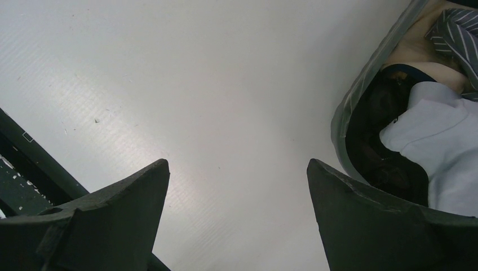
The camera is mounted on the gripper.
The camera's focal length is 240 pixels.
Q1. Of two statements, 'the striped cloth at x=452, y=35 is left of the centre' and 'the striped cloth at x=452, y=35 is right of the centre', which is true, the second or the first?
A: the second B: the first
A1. A

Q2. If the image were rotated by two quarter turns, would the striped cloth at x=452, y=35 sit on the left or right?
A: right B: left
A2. B

